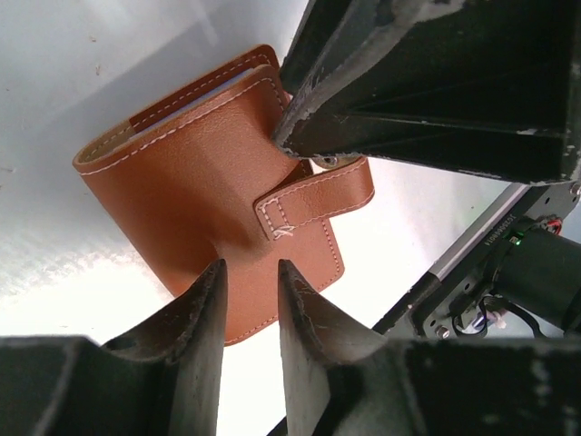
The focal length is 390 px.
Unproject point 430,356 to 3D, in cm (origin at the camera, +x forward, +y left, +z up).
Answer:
(3.4, -1.2, -1.2)

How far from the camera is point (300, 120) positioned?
0.360 feet

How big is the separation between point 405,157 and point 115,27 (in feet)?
0.310

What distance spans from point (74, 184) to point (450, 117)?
11.3 centimetres

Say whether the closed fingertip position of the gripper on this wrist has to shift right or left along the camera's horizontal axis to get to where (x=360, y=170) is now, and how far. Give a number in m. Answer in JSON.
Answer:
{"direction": "right", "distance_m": 0.041}

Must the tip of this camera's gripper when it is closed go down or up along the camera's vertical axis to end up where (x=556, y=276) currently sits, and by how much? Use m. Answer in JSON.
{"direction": "down", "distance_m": 0.023}

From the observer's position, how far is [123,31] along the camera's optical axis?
0.377ft

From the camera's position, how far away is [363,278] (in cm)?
24.9

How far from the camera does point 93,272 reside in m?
0.141

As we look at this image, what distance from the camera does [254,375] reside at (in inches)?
8.94

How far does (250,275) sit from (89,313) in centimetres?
6.6

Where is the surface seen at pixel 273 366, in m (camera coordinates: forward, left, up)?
(0.234, 0.011, -0.089)

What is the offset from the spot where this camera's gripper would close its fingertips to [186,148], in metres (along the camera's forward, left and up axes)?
(-0.029, 0.017, 0.040)

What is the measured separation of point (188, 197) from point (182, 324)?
55 millimetres

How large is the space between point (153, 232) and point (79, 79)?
5.3cm

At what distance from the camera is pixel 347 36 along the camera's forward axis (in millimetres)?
78

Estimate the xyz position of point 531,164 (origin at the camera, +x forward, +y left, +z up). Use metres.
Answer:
(0.096, -0.056, 0.012)

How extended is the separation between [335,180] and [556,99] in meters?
0.077

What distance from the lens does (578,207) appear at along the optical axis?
418 millimetres

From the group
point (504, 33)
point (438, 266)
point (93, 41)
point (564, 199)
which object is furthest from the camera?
point (564, 199)

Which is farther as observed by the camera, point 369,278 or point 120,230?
point 369,278

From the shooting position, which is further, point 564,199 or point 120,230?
point 564,199

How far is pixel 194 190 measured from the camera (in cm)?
12.7

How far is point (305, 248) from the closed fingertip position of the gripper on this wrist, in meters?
0.027

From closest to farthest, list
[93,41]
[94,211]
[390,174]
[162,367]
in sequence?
[162,367]
[93,41]
[94,211]
[390,174]

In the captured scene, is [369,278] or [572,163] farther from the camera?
[369,278]

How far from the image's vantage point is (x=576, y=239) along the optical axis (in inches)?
17.97
